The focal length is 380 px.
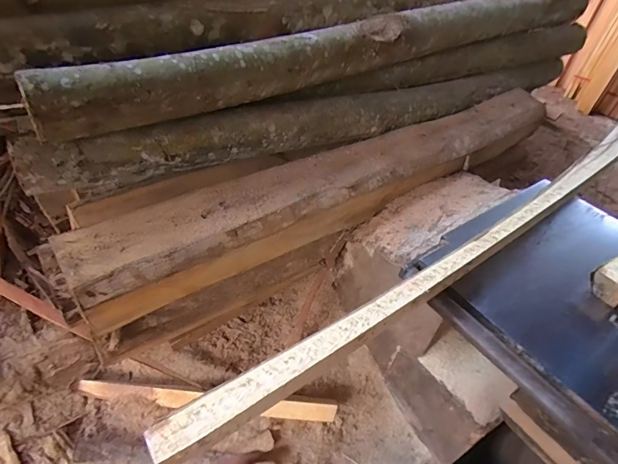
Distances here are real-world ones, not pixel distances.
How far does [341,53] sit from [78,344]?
1.233 meters

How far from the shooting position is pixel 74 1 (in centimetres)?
78.9

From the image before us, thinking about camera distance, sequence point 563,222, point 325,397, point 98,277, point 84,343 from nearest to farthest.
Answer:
point 98,277 → point 563,222 → point 84,343 → point 325,397

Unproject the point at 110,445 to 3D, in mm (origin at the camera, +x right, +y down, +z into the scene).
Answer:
(-605, 649, 1143)

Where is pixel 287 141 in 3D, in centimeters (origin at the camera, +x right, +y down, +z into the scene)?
(-6.7, -28.0, 116.0)

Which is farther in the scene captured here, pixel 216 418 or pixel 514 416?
pixel 514 416

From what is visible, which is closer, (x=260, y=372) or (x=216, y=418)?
(x=216, y=418)

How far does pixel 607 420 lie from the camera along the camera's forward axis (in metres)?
0.698

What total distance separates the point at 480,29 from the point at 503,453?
5.332 feet

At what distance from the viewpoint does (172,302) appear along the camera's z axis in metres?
1.007

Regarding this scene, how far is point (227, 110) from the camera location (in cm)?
104.0

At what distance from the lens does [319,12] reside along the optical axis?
1.192 meters

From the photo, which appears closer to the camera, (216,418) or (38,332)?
(216,418)

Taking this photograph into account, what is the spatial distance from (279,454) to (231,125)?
3.466 ft

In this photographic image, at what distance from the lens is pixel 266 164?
3.799ft

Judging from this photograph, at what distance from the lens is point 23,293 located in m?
1.237

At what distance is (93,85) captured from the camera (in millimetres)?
815

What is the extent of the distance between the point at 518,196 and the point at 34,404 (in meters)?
1.640

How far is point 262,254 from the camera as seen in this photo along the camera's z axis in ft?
3.571

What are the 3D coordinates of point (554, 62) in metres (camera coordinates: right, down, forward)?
(1.196, -0.825, 1.830)

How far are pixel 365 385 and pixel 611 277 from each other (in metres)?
0.848

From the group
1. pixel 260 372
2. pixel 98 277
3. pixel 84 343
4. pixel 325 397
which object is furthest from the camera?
pixel 325 397

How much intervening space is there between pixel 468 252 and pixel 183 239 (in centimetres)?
68.7
